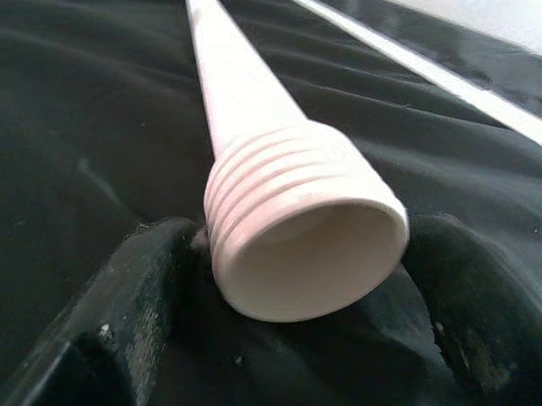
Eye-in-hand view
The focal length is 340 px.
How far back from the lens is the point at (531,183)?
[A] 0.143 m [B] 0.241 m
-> A
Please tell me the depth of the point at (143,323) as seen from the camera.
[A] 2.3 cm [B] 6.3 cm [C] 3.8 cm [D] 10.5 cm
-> B
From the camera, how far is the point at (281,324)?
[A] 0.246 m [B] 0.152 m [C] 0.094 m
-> C
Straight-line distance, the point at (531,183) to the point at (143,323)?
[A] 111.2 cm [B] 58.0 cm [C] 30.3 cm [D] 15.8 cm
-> D
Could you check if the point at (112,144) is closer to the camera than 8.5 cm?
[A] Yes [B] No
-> B
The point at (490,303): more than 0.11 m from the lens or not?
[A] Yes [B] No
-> B
